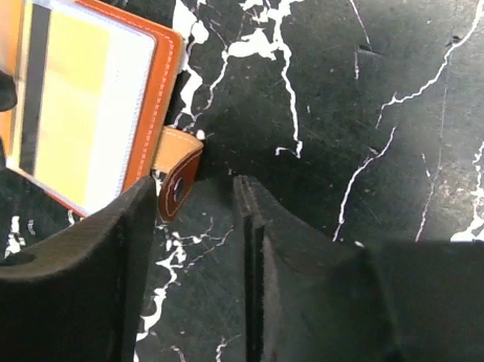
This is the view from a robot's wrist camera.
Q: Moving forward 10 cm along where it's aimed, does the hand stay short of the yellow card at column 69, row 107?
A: No
